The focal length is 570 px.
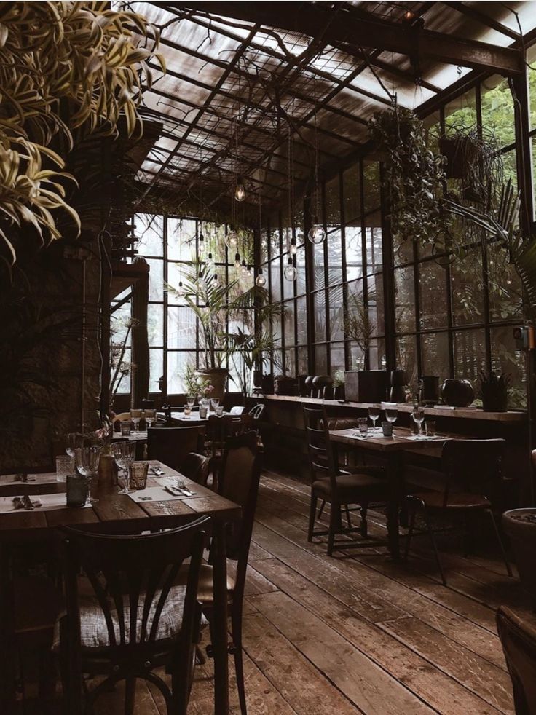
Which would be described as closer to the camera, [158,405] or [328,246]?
[328,246]

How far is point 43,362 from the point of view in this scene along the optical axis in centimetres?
318

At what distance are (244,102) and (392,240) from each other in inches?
104

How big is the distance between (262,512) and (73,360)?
112 inches

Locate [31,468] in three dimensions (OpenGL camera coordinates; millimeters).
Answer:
(-1291, -607, -3115)

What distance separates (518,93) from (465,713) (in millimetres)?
4566

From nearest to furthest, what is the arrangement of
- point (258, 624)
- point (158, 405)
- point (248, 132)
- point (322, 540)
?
point (258, 624) < point (322, 540) < point (248, 132) < point (158, 405)

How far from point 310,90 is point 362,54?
1.35m

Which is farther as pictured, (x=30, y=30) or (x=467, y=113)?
(x=467, y=113)

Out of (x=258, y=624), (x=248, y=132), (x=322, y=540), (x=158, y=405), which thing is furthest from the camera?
(x=158, y=405)

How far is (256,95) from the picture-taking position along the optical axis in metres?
6.89

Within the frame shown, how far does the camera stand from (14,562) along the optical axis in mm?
2504

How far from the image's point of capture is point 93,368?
131 inches

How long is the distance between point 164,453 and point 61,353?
1131 mm

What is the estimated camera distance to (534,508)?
3.32 metres

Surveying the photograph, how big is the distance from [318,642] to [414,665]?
46 centimetres

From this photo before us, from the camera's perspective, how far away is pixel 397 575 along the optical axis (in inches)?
145

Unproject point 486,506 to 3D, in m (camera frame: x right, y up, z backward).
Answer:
(1.39, -0.94, -3.61)

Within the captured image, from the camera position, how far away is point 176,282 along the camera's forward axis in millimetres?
10344

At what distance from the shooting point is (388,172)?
4.73m

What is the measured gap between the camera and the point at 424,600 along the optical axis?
3.26 metres

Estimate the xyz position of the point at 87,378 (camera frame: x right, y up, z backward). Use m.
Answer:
(-1.04, -0.12, -3.30)
